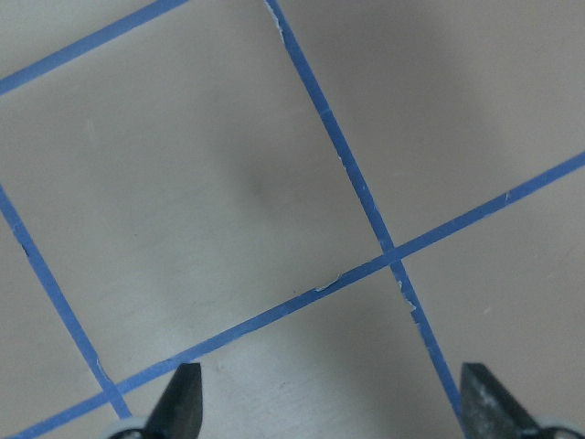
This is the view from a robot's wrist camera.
(1) camera to the spot at pixel (560, 95) distance pls
Solution: Somewhere near 329 millimetres.
(2) What's the depth of the spot at pixel (326, 324) in this frame?
Solution: About 333 millimetres from the camera.
(3) camera to the spot at pixel (298, 187) distance pls
Solution: Looks like 323 millimetres.
(4) If you stretched a string from the spot at pixel (298, 187) straight to the spot at pixel (26, 160), how long would it be?
Solution: 200 millimetres
(5) Depth estimate for the spot at pixel (344, 348), please.
Solution: Roughly 336 millimetres.
